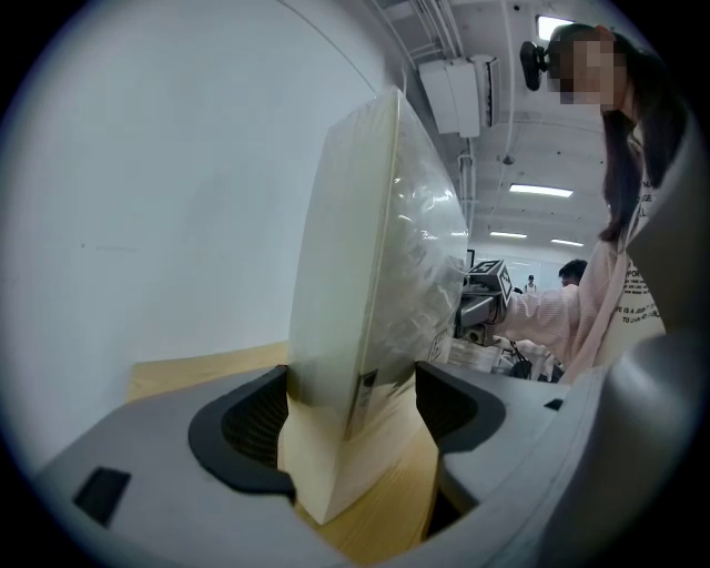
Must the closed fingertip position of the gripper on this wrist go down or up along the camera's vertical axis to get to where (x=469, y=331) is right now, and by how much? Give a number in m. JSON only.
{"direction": "down", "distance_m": 0.041}

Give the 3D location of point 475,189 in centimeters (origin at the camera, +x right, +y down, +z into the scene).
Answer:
(237.4, -181.4, 259.4)

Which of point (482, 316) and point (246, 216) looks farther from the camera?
point (246, 216)

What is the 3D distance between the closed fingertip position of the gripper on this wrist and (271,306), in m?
0.478

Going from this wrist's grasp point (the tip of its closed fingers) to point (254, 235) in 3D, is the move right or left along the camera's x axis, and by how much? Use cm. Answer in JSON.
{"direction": "left", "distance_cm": 29.2}

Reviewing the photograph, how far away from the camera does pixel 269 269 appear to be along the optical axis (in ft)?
1.576

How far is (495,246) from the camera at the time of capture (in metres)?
4.726

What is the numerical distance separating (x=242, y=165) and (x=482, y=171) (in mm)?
4415

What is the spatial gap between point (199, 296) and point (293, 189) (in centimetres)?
42.9

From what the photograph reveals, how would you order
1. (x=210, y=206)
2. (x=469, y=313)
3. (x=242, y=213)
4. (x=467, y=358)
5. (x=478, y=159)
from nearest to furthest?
(x=469, y=313), (x=210, y=206), (x=242, y=213), (x=467, y=358), (x=478, y=159)

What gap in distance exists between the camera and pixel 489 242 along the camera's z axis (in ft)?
15.932

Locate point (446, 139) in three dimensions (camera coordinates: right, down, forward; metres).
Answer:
(1.588, -2.448, 2.123)

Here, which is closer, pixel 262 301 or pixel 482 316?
pixel 482 316

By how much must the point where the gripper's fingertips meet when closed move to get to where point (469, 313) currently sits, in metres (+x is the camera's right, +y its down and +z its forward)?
(0.158, -0.008, 0.100)

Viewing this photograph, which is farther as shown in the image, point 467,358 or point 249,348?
point 467,358

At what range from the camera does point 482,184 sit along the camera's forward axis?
3082 mm

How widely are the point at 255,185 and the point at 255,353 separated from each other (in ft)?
1.611

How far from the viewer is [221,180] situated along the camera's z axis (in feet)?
1.061

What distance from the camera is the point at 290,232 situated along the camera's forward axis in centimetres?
52.1

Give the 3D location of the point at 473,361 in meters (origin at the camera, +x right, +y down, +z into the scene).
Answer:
(1.756, 1.171, 2.018)

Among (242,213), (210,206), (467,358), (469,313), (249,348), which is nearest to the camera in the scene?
(469,313)

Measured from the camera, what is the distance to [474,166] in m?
2.063

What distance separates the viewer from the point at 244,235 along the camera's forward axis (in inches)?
15.99

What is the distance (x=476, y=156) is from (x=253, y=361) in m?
4.332

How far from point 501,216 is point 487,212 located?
48.1cm

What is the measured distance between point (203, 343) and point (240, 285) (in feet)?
0.617

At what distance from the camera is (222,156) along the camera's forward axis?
30.6 centimetres
